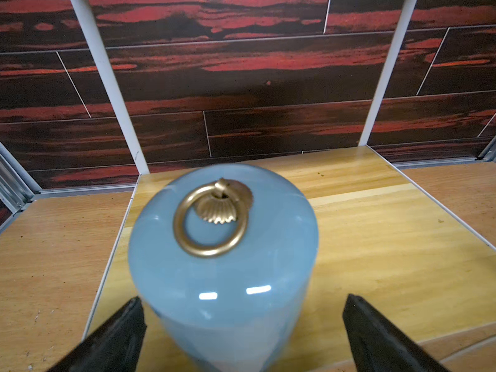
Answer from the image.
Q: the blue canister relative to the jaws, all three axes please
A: left: 0.5 cm, up: 4.7 cm and back: 1.1 cm
